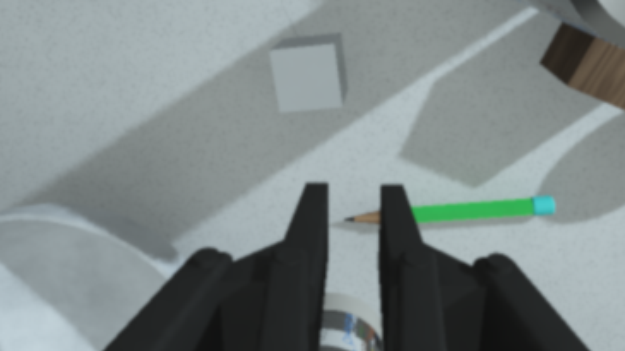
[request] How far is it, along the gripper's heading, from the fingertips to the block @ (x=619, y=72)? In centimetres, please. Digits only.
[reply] 8.2
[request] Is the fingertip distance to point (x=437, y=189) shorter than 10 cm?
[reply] no
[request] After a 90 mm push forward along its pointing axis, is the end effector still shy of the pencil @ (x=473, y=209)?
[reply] yes
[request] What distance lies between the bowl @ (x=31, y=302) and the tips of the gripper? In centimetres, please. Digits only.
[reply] 28.0
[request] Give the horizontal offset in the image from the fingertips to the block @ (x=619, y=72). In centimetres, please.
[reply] right 10.7
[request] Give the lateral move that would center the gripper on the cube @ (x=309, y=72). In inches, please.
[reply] left 0.8
